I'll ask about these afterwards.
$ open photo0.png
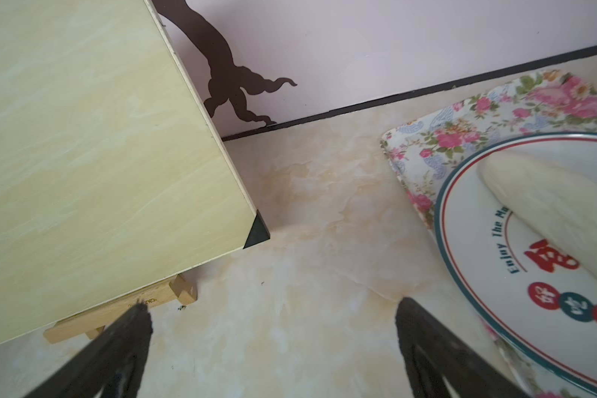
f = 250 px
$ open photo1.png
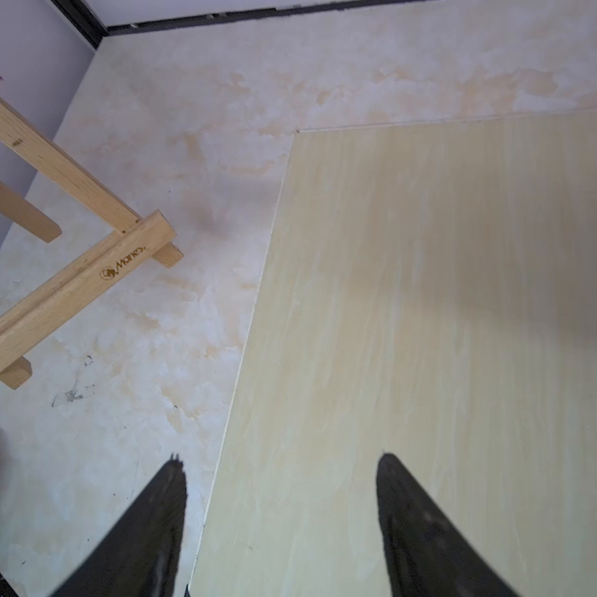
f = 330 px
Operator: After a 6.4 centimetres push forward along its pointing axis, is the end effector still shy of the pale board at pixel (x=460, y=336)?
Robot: yep
